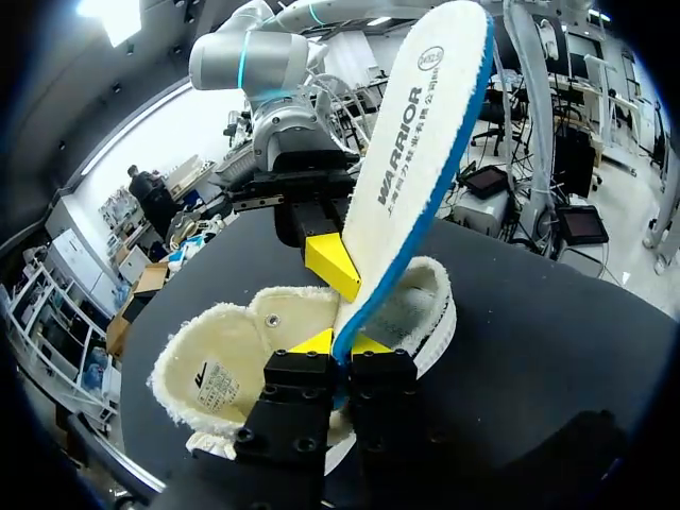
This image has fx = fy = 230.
Prompt: Measure the straight-line distance from point (474, 266) to point (211, 152). In metres, please. Just the number.
Response: 4.64

Prompt: please estimate depth for point (395, 245)
In metres, please. Just the number.
Response: 0.08

Prompt: For this image, determine the depth of point (266, 400). In metres, please. Just the number.
Response: 0.06

Prompt: Estimate the distance from the camera to point (313, 325). In metres, please. Just the number.
Response: 0.15

Prompt: Can you estimate how far point (498, 381) is from point (395, 245) in metres? Just the number.
Response: 0.15

Prompt: Has point (498, 381) got more than 0.07 metres of space between it and the camera? Reply YES or NO.
Response: YES.

Prompt: Which sits further from the lens, point (235, 337) or point (474, 266)?
Response: point (474, 266)

